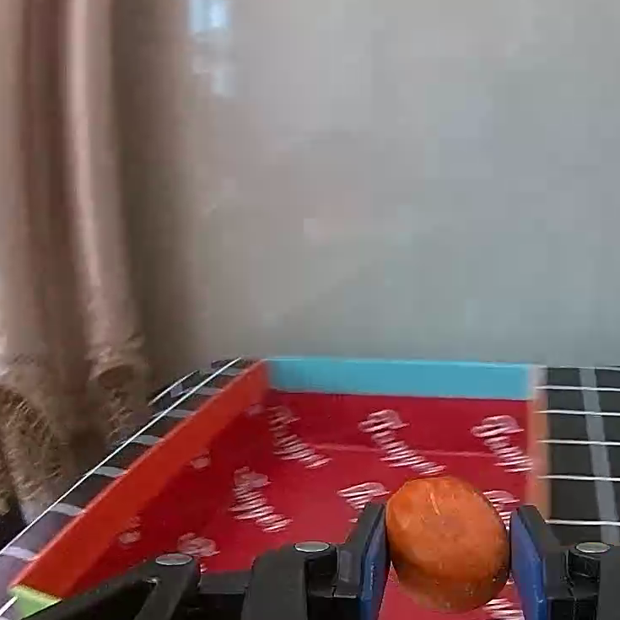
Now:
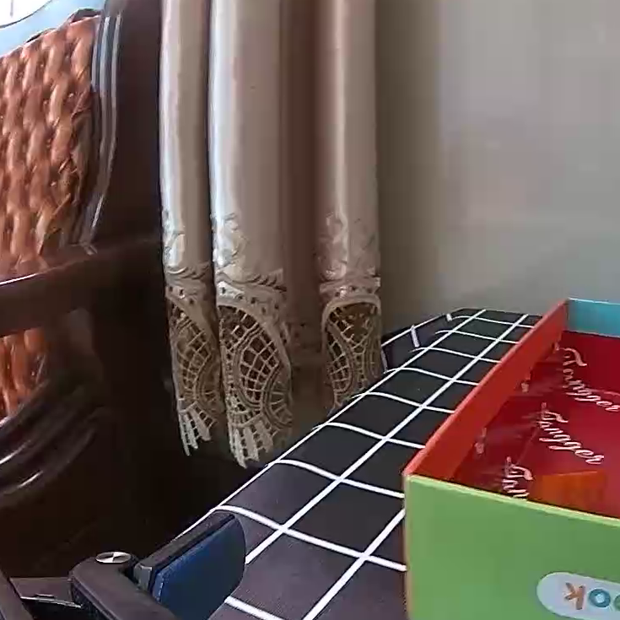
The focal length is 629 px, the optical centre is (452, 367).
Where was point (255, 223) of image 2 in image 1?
[10, 303]
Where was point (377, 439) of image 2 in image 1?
hidden
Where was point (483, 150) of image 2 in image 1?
[227, 199]
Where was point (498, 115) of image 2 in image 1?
[238, 162]
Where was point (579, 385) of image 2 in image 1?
[290, 441]
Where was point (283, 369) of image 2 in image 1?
[57, 440]
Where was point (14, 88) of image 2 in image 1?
out of view
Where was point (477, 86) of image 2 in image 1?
[217, 134]
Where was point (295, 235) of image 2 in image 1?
[55, 307]
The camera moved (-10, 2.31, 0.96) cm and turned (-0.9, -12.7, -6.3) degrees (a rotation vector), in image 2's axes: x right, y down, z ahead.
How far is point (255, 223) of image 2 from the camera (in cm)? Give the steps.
In image 1: (10, 303)
Lens distortion: too large to triangulate
Depth ≈ 52.5 cm
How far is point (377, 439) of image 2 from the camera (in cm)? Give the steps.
In image 1: hidden, so can't triangulate
Depth ≈ 33.4 cm
